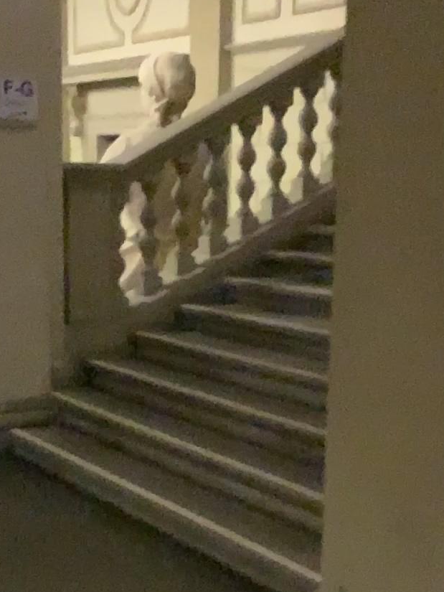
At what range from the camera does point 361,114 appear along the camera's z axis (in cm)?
294

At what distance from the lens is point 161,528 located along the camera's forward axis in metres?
4.56

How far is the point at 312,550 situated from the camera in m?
4.17

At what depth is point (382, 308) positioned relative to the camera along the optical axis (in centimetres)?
293

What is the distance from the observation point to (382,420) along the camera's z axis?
9.68ft
